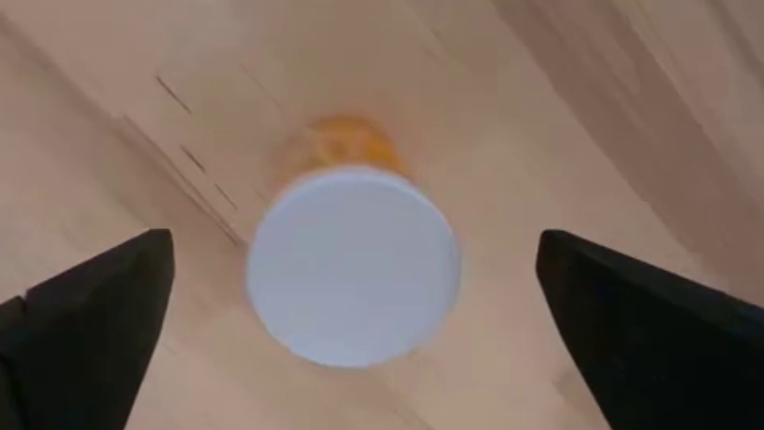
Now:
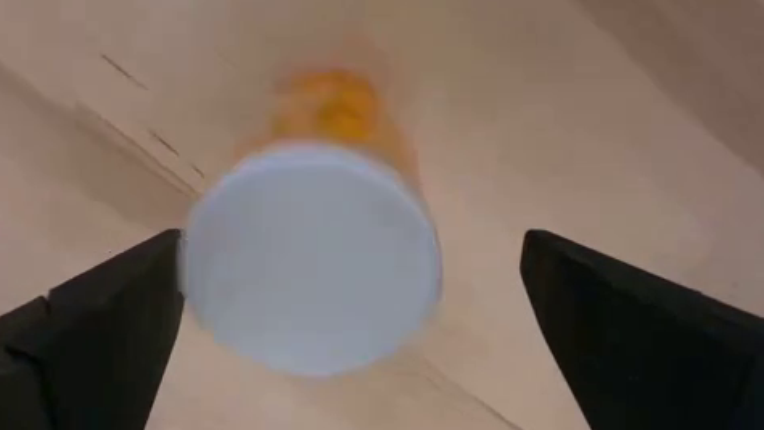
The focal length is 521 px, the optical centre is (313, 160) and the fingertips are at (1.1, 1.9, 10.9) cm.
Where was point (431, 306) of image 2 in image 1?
[446, 313]
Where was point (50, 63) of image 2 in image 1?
[105, 76]
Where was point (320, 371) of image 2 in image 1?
[349, 363]
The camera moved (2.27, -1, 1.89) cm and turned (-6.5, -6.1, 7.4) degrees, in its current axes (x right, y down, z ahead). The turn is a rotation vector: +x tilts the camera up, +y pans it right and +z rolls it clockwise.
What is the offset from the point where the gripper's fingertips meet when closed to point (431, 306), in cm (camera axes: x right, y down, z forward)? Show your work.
Same point in image 1: (446, 313)
Lens distortion: small
With the camera's turn undone = (446, 313) rotated by (6.5, 6.1, -7.4) degrees = (518, 233)
Disparity in x = 518 − 431 = 87 px
Pixels from centre = 518 − 313 = 205 px
Depth = (focal length × move right − pixels from centre × move ahead) ÷ disparity = (521 × 2.27 − 205 × 1.89) ÷ 87 = (1182.67 − 387.45) ÷ 87 = 795.22 ÷ 87 = 9.1 cm
Right of the camera = (x − centre x) × depth ÷ focal length = (431 − 313) × 9.1 ÷ 521 = 2.1 cm
Down from the camera = (y − centre y) × depth ÷ focal length = (306 − 160) × 9.1 ÷ 521 = 2.6 cm
Offset = (right, down, depth) − fingertips = (2.1, 2.6, 9.1) − (1.1, 1.9, 10.9) = (1.0, 0.7, -1.8) cm
Would the fingertips close on that exact spot? yes
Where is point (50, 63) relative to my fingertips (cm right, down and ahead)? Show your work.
Same point in image 1: (105, 76)
Lens distortion: small
With the camera's turn undone = (105, 76) rotated by (6.5, 6.1, -7.4) degrees = (151, 42)
Disparity in x = 151 − 50 = 101 px
Pixels from centre = 151 − 313 = -162 px
Depth = (focal length × move right − pixels from centre × move ahead) ÷ disparity = (521 × 2.27 − (-162) × 1.89) ÷ 101 = (1182.67 − (-306.18)) ÷ 101 = 1488.85 ÷ 101 = 14.7 cm
Right of the camera = (x − centre x) × depth ÷ focal length = (50 − 313) × 14.7 ÷ 521 = -7.4 cm
Down from the camera = (y − centre y) × depth ÷ focal length = (63 − 160) × 14.7 ÷ 521 = -2.7 cm
Offset = (right, down, depth) − fingertips = (-7.4, -2.7, 14.7) − (1.1, 1.9, 10.9) = (-8.5, -4.6, 3.8) cm
Would the fingertips close on that exact spot? no
